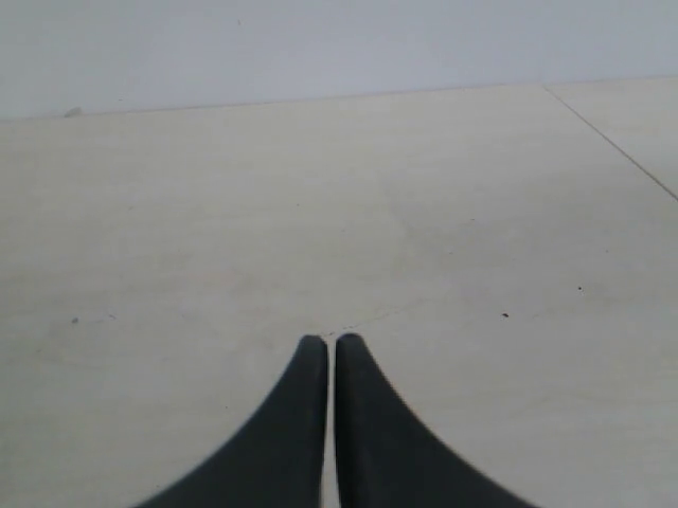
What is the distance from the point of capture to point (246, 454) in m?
0.07

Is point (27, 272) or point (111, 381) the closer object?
point (111, 381)

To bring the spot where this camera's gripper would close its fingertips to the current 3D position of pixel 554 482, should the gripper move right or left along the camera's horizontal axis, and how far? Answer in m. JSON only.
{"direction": "right", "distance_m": 0.109}

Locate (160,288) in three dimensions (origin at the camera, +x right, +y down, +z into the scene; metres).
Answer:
(-0.130, 0.042, 0.385)

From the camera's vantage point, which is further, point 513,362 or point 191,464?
point 513,362

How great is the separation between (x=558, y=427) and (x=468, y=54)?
49.6 cm

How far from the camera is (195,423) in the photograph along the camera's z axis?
294 millimetres

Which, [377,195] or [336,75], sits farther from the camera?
[336,75]

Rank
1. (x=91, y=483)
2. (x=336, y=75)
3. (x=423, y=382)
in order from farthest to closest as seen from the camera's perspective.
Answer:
(x=336, y=75), (x=423, y=382), (x=91, y=483)

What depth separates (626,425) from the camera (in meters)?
0.29

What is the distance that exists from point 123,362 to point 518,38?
580 mm

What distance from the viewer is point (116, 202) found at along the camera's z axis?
1.576ft

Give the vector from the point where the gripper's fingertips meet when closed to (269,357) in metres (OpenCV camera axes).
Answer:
(-0.043, 0.048, 0.211)

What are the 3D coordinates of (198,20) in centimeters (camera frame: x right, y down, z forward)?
(-15.6, -23.6, 58.9)

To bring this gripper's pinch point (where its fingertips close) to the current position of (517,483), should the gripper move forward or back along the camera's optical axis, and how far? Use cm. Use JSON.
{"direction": "forward", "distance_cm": 14.4}

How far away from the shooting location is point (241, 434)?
0.08 m

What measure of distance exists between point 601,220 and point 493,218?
89 millimetres

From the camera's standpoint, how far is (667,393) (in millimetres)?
305

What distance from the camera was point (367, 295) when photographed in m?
0.38

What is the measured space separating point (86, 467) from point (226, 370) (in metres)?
0.09

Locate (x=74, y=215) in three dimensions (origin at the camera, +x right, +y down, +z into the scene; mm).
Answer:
(-232, -14, 465)

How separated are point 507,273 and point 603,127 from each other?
0.986ft

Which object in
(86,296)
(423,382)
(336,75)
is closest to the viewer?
(423,382)

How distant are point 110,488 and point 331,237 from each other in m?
0.23

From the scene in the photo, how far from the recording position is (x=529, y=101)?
654 millimetres

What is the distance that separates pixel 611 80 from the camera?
706 millimetres

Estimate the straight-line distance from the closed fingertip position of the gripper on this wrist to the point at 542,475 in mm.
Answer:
202
